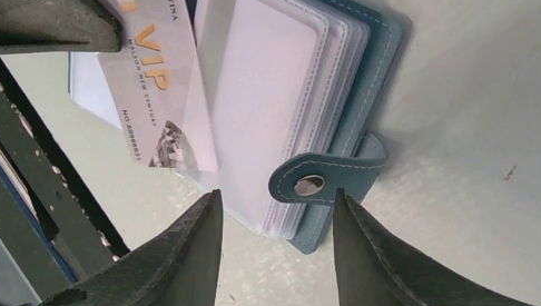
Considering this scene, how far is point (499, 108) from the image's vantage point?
0.15 m

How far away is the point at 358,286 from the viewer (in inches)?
3.91

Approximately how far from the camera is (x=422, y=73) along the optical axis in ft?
0.51

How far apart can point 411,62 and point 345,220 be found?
6.4 centimetres

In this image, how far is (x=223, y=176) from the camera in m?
0.20

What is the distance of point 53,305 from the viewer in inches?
2.71

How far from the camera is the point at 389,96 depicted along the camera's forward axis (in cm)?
16.4

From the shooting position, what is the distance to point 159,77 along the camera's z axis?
201 mm

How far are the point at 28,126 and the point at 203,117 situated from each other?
16.3 cm

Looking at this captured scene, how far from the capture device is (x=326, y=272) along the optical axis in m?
0.21

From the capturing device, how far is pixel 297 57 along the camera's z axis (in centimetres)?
15.8

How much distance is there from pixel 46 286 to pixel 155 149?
0.20 metres

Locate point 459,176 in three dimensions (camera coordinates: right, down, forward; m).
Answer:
(0.064, 0.008, 0.160)

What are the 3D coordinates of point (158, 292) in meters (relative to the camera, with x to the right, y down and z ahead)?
(-0.018, 0.022, 0.076)

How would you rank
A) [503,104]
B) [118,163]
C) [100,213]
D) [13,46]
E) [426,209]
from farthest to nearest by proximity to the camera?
[100,213], [118,163], [13,46], [426,209], [503,104]

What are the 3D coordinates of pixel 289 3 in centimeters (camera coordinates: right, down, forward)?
(0.6, -4.8, 15.4)

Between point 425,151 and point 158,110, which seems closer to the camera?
point 425,151

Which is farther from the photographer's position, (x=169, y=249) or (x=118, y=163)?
(x=118, y=163)

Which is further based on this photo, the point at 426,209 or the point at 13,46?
the point at 13,46

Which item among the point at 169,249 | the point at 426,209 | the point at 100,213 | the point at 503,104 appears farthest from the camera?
the point at 100,213

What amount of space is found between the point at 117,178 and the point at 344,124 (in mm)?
153

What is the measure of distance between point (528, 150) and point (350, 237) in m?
0.07

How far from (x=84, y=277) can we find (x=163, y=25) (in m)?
0.21
